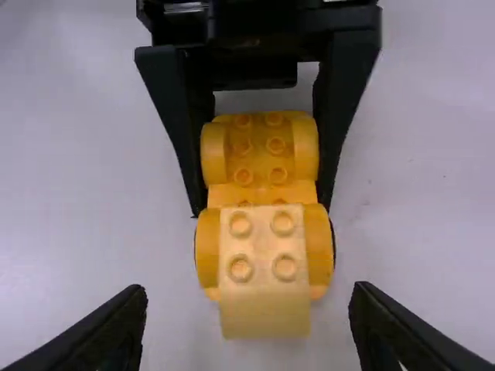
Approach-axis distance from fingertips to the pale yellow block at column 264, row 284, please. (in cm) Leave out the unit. 1.2
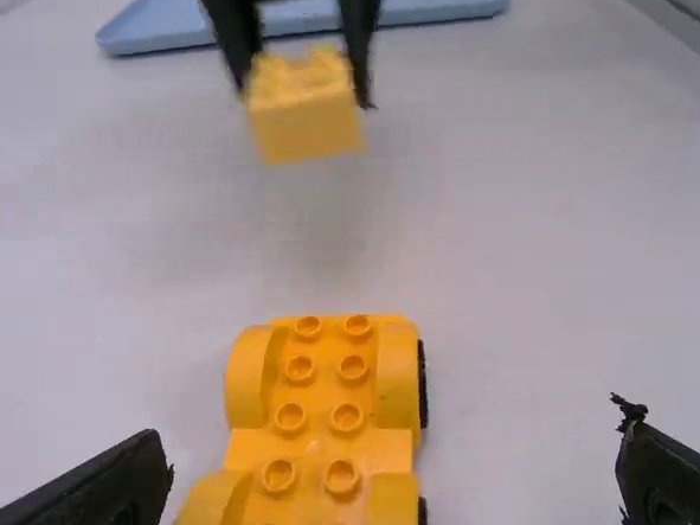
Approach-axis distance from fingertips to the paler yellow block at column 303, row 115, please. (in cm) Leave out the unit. 6.7
